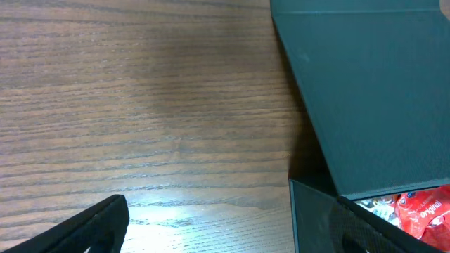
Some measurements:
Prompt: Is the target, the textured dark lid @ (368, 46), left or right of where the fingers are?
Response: right

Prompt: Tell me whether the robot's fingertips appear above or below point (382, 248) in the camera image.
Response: above

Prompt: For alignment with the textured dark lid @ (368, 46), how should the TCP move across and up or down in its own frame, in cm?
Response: right 13.8, then up 4.5

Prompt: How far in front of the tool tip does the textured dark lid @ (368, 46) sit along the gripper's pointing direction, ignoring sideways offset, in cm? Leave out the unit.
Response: 16.2

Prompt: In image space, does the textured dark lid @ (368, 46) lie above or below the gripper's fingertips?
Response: above

